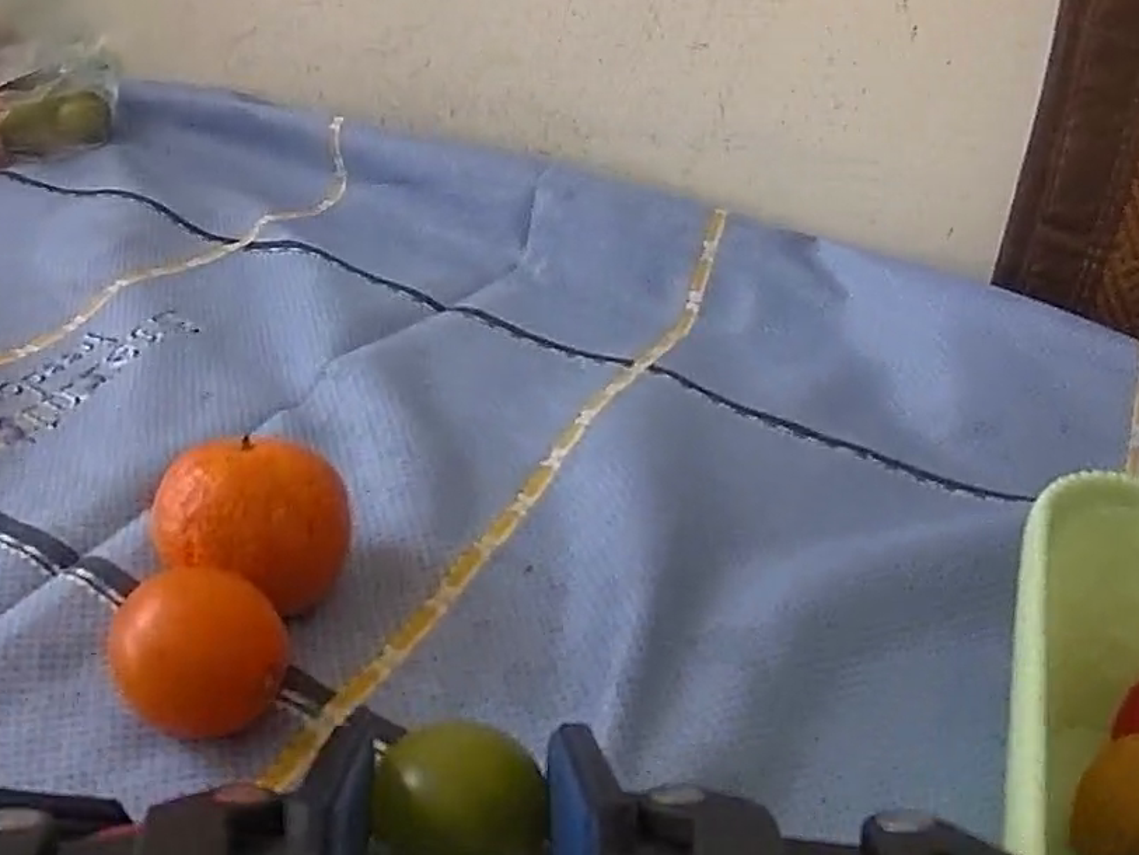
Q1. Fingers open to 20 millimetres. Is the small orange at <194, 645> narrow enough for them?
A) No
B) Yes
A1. A

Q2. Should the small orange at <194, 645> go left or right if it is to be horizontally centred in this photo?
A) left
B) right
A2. B

